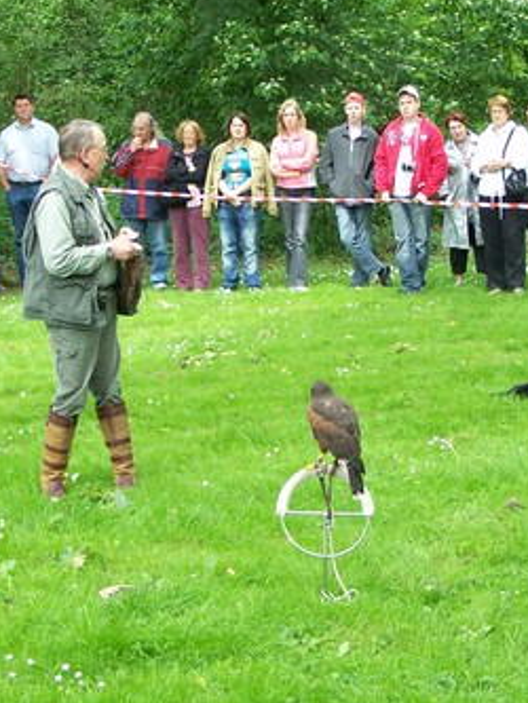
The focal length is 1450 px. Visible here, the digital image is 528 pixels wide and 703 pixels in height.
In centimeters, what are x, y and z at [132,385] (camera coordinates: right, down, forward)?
(-98, 25, 1078)

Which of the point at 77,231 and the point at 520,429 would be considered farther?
the point at 520,429

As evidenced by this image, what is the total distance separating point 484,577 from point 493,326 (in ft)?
20.1

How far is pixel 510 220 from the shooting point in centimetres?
1449

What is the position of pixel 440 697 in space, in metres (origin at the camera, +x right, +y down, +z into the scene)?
(0.63, 1.23, 5.23)

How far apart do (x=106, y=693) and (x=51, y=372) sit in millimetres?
6161

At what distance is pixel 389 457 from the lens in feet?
27.9

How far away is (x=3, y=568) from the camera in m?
6.71

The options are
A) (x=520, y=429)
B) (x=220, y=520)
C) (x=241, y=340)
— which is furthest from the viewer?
(x=241, y=340)

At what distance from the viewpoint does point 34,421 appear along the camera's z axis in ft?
32.1

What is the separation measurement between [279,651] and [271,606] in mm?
427

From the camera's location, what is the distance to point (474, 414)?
31.3ft

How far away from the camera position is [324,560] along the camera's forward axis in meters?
6.57

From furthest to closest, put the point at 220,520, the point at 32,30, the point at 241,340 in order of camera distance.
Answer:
the point at 32,30 > the point at 241,340 > the point at 220,520

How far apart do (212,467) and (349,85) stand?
12.8 meters

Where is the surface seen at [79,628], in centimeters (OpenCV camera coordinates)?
(-76, 113, 596)

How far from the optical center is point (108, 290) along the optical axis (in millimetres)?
7663

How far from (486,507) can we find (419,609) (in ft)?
4.92

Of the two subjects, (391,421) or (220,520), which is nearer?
(220,520)

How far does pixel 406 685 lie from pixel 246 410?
454 centimetres

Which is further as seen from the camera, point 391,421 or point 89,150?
point 391,421

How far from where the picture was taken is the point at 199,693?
534 cm

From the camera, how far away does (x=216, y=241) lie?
67.7 feet
